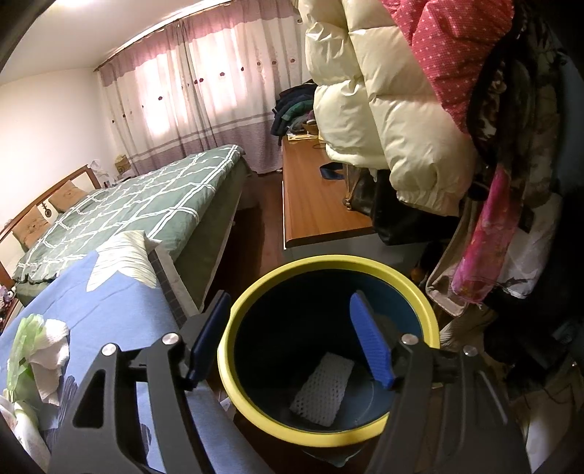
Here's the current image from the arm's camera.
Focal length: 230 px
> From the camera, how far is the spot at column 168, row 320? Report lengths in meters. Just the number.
0.223
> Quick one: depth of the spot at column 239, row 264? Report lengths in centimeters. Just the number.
167.2
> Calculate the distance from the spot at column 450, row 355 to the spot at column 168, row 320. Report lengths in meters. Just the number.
0.265
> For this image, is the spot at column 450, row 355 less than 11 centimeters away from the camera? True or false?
true
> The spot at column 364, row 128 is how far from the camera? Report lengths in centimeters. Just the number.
24.9
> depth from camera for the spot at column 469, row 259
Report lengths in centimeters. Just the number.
18.0
